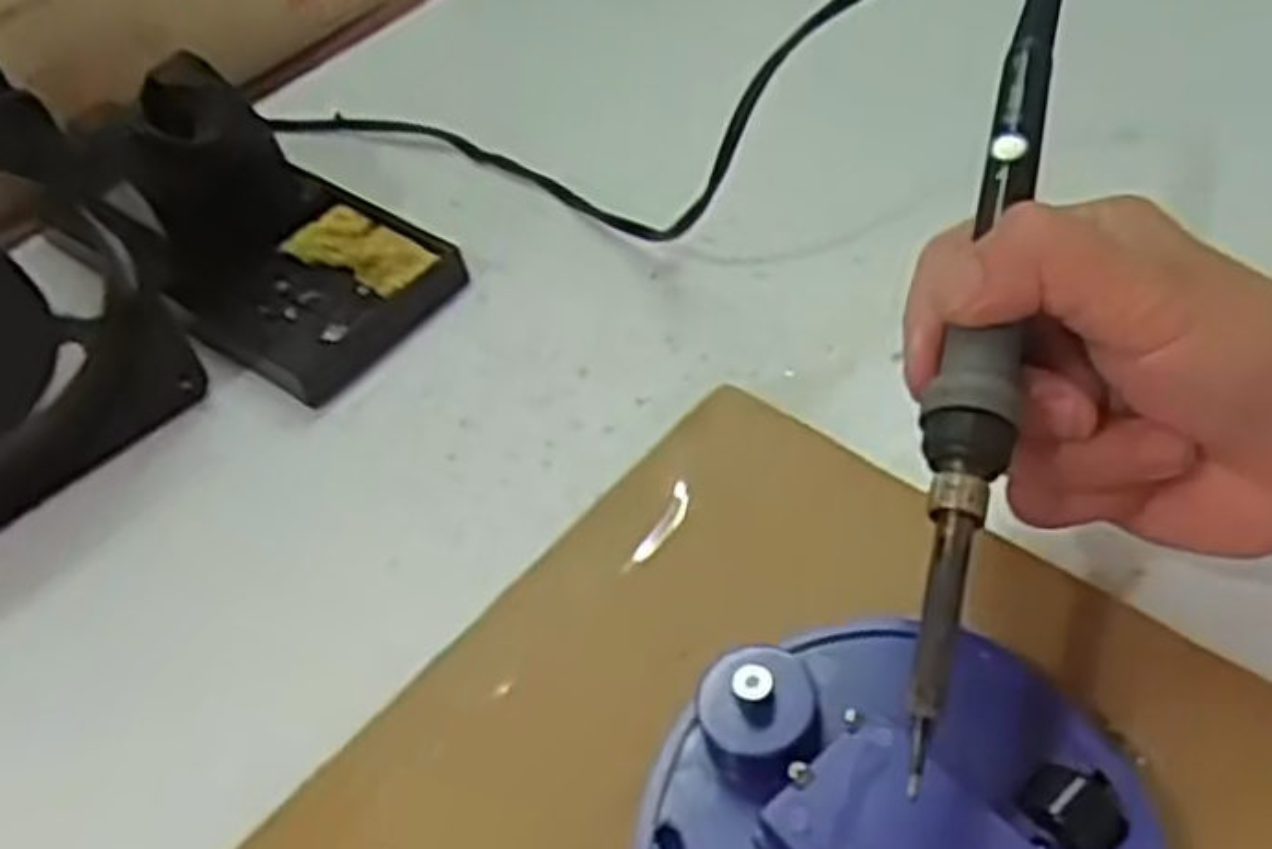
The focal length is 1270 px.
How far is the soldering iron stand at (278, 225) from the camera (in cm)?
42.0
